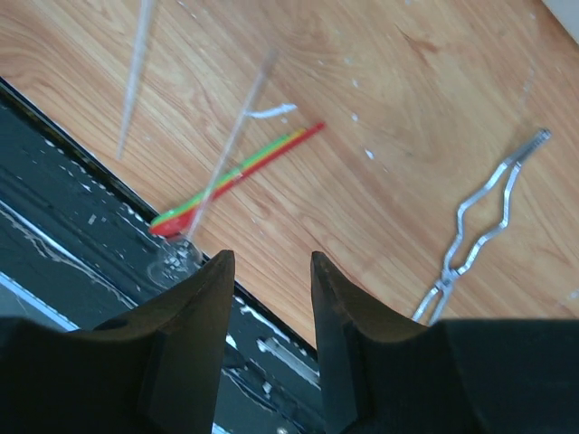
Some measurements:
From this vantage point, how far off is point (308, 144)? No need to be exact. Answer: I'd estimate 9 inches.
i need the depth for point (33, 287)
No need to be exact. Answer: Depth: 11 inches.
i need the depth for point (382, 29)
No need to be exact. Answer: 8 inches, roughly.
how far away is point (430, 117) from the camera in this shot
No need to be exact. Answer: Approximately 9 inches.
